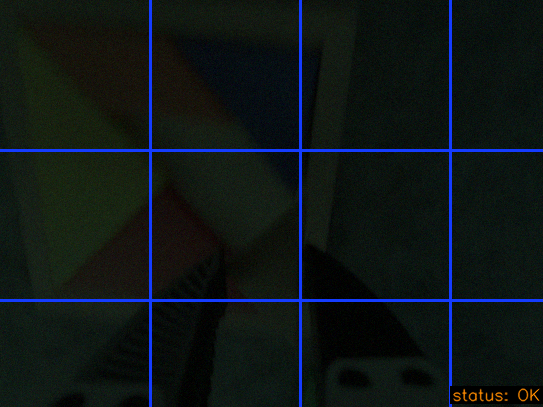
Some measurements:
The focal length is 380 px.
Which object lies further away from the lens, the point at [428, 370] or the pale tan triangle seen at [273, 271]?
The pale tan triangle seen at [273, 271], I'd say.
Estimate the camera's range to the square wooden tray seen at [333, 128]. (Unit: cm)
Depth: 13.5 centimetres.
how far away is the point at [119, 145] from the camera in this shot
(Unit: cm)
Somewhere near 14.0 centimetres.
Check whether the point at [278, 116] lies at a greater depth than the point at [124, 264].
No.
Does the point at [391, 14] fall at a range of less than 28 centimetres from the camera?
Yes.
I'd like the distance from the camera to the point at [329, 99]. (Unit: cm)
Estimated at 13.1 centimetres.
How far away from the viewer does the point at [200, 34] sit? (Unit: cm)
12.6 centimetres from the camera.
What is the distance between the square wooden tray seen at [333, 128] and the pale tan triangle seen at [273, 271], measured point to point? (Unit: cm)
The distance is about 5.5 centimetres.
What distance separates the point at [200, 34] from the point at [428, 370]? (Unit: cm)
Estimated: 11.5 centimetres.
